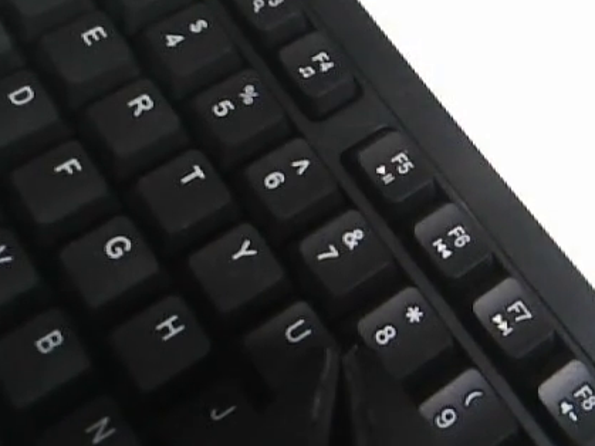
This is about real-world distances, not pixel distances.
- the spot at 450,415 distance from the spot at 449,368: 0.9 cm
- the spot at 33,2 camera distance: 15.1 cm
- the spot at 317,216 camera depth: 13.8 cm
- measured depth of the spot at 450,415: 12.3 cm
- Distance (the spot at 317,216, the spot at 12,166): 6.0 cm
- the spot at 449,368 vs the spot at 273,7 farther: The spot at 273,7
